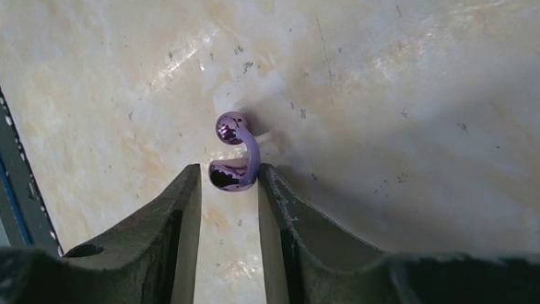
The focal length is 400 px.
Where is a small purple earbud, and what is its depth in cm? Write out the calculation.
Pixel: (233, 172)
Opposite edges: (230, 190), (242, 114)
Size in the image = √((242 - 230)² + (190 - 114)²) = 77 px
Real size ≈ 2.9 cm
Depth = focal length · real size / size in the image = 400 · 2.9 / 77 = 15.1 cm
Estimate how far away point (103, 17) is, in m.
0.208
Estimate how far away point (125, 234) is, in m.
0.082
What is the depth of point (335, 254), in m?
0.070
